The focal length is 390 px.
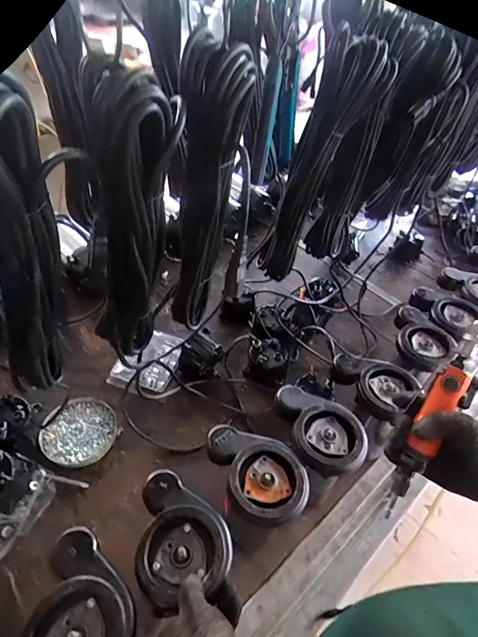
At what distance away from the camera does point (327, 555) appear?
2.209 ft

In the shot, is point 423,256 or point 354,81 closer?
point 354,81

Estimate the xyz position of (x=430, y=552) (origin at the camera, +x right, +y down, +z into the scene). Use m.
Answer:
(0.707, 0.865, 1.445)

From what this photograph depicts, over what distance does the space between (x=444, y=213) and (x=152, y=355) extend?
48.90 inches

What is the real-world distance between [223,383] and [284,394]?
22.2 centimetres

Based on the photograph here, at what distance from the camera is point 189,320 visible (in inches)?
21.72

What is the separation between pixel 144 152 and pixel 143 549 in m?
0.468

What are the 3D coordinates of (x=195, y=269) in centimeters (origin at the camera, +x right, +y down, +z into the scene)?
(-5.5, -6.3, 50.0)

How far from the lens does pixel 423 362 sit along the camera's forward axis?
773mm

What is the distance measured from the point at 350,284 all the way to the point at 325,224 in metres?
0.576

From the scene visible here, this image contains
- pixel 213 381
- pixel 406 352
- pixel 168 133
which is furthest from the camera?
pixel 213 381

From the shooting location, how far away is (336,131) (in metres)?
0.502

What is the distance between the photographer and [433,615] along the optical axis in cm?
34.2

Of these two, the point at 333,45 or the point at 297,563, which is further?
the point at 297,563

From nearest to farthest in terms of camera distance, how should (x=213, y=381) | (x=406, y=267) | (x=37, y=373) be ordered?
1. (x=37, y=373)
2. (x=213, y=381)
3. (x=406, y=267)

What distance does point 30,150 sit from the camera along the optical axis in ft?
0.915

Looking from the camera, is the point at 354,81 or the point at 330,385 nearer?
the point at 354,81

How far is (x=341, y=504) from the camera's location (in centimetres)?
72.8

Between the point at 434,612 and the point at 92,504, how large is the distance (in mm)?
569

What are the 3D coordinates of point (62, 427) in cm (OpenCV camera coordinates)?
(-35.4, 22.0, 78.6)

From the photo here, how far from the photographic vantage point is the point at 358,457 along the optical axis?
61.3cm

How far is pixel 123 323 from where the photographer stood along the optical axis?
1.551 ft

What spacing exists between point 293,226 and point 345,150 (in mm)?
130
